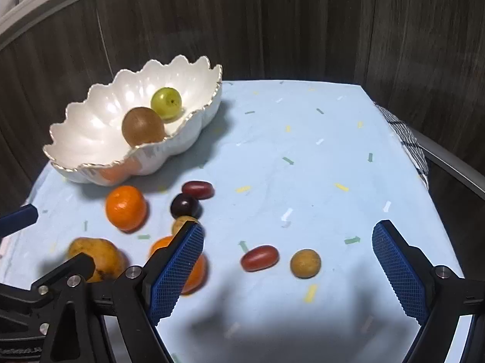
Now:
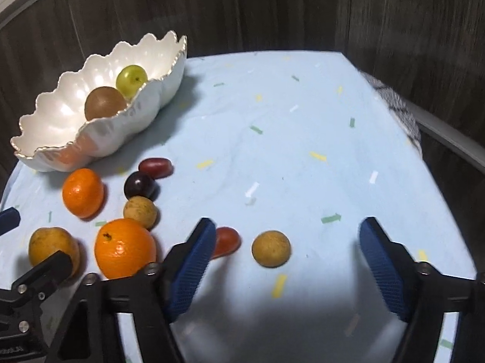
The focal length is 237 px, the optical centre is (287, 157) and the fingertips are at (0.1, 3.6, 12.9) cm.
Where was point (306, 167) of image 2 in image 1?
[332, 196]
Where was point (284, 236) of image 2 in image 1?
[316, 254]
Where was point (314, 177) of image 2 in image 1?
[339, 205]
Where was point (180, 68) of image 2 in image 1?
[218, 98]
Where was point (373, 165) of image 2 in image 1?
[387, 196]
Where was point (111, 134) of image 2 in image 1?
[156, 156]
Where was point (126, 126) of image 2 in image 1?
[170, 149]
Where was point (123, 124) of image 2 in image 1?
[168, 147]
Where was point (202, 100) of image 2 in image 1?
[235, 127]
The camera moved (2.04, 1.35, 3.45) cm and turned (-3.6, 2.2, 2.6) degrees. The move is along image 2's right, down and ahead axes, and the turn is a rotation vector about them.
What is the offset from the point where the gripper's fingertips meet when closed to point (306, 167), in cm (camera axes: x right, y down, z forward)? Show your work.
In image 1: (332, 196)
Lens distortion: small
Without the rotation = (332, 196) rotated by (3.6, -2.2, -2.6) degrees = (324, 179)
Parallax in x = 324 - 306 = 18 px
Pixels from centre = 324 - 287 = 37 px
Depth = (focal length · move right - pixels from centre · move ahead) / parallax = (237 · 2.04 - 37 · 3.45) / 18 = (483.48 - 127.65) / 18 = 355.83 / 18 = 19.8 cm
Right of the camera = (x - centre x) · depth / focal length = (306 - 287) · 19.8 / 237 = 1.6 cm
Down from the camera = (y - centre y) · depth / focal length = (167 - 157) · 19.8 / 237 = 0.8 cm
Offset = (right, down, depth) - fingertips = (1.6, 0.8, 19.8) - (0.1, 3.6, 12.9) = (1.5, -2.8, 6.9) cm
Would the fingertips close on that exact spot? no
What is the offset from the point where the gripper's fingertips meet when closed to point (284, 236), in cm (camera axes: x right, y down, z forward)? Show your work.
In image 1: (316, 254)
Lens distortion: too large to triangulate
Depth ≈ 13.4 cm
Right of the camera ≈ -0.2 cm
Down from the camera ≈ 4.7 cm
Offset = (right, down, depth) - fingertips = (-0.2, 4.7, 13.4) - (0.1, 3.6, 12.9) = (-0.3, 1.1, 0.5) cm
Would the fingertips close on that exact spot? maybe
